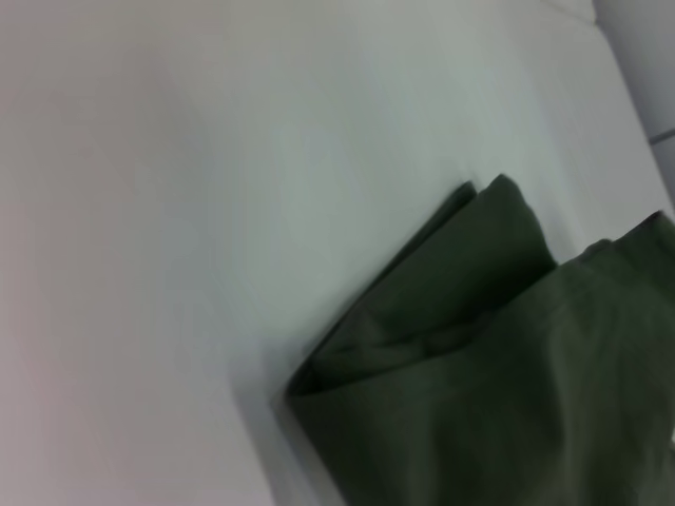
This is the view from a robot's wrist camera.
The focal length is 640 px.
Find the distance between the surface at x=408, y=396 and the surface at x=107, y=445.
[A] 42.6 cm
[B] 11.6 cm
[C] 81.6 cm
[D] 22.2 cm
B
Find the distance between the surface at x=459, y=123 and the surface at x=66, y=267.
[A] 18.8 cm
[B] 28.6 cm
B
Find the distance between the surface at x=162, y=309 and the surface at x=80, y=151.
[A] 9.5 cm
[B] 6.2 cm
B
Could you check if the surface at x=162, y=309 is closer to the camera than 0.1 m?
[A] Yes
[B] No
B
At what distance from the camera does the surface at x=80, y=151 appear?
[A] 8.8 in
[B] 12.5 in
A
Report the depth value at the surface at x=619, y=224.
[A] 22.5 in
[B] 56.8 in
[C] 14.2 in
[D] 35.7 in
A
